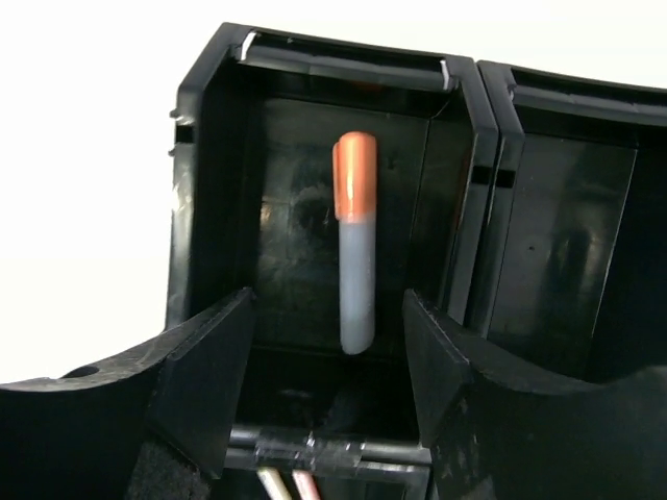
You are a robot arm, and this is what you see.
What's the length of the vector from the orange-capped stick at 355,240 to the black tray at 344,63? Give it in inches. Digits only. 3.4
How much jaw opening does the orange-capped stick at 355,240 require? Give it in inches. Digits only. 0.8
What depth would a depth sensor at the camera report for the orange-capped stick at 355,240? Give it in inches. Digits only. 8.5
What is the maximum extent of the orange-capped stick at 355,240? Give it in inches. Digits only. 4.7
